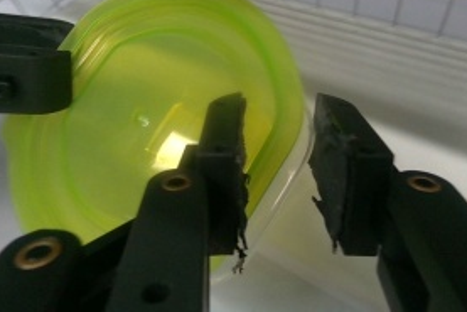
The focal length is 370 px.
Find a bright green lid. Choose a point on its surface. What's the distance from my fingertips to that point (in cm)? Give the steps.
Where the fingertips would meet: pixel (270, 137), depth ≈ 11.2 cm
Bright green lid: pixel (174, 46), depth ≈ 14.1 cm
Ahead = object depth - fingertip depth = 14.1 - 11.2 = 2.9 cm
Right of the fingertips ≈ -3.5 cm
Down from the fingertips ≈ -3.3 cm
Straight-line distance = √(ahead² + right² + down²) = √(2.9² + (-3.5)² + (-3.3)²) = 5.6 cm
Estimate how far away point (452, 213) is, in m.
0.064
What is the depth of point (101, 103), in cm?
13.6
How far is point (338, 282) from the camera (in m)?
0.141
